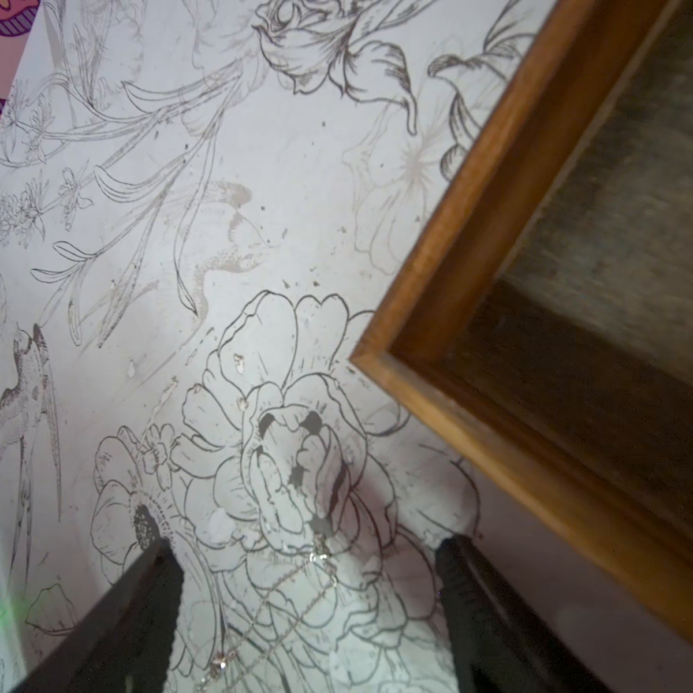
The stand at pixel (453, 240), relative to the gripper: left side or right side?
(A) left
(B) right
Answer: (B)
Would the stand at pixel (453, 240) remain out ahead of the end effector after it moves 2 cm forward?
(A) No
(B) Yes
Answer: (A)
